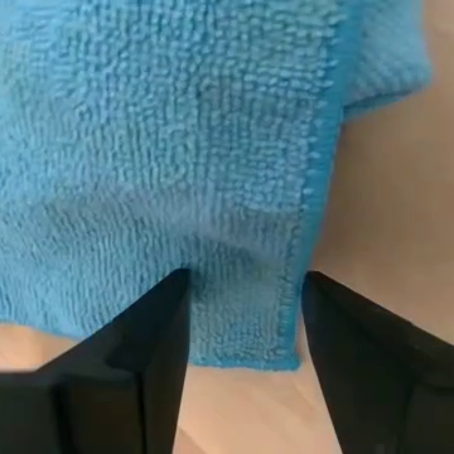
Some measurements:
**Is the blue towel at 88,144 right of the gripper or left of it?**
left

**how far ahead along the gripper direction is the blue towel at 88,144
Answer in m. Just the number.**
0.013

**In the end effector frame, what up/down move lines me up with the blue towel at 88,144 in m? Just the number. Use signs: + is down.**
-0.038

